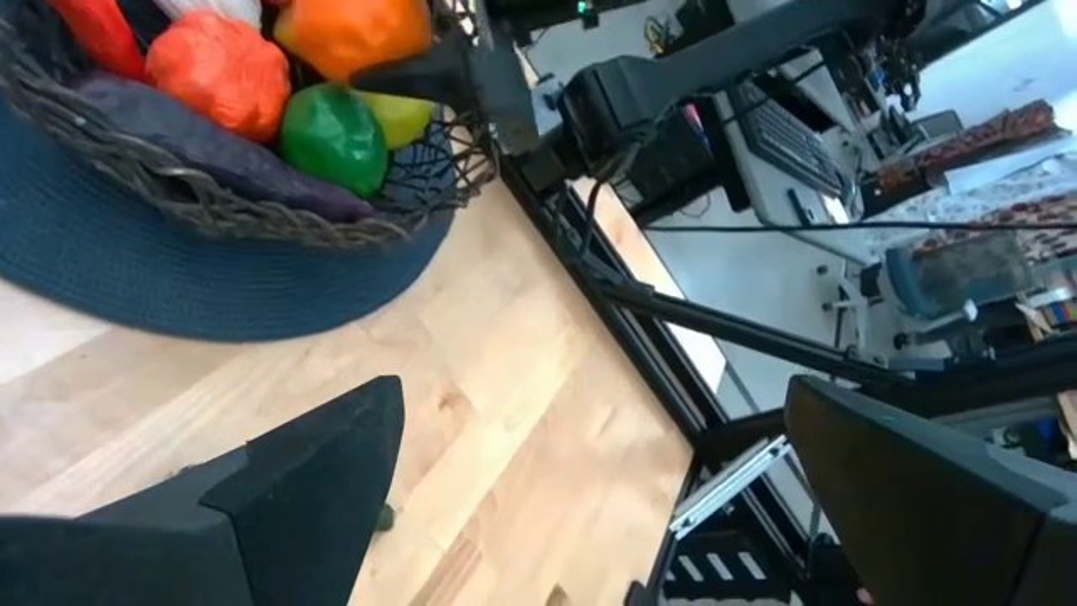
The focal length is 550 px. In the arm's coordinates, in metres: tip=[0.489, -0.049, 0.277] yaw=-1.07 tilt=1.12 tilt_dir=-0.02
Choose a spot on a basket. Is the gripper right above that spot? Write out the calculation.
Basket: pixel (143, 170)
Where the gripper would land: (180, 544)
Error right in the picture ≈ -0.083 m
Error up in the picture ≈ 0.132 m
Picture right, in the arm's axes = (cos(yaw), sin(yaw)) = (cos(-1.07), sin(-1.07)) = (0.480, -0.877)
Picture up, in the arm's axes = (-sin(yaw), cos(yaw)) = (0.877, 0.480)
Move = error right × picture right + error up × picture up = -0.083 × (0.480, -0.877) + 0.132 × (0.877, 0.480) = (0.076, 0.136) m
New position = tip + move = (0.489, -0.049) + (0.076, 0.136) = (0.565, 0.087) m
Distance to move = √(0.076² + 0.136²) = 0.156 m
Lined up (within 0.02 m)? 0.156 ≥ 0.02, so no
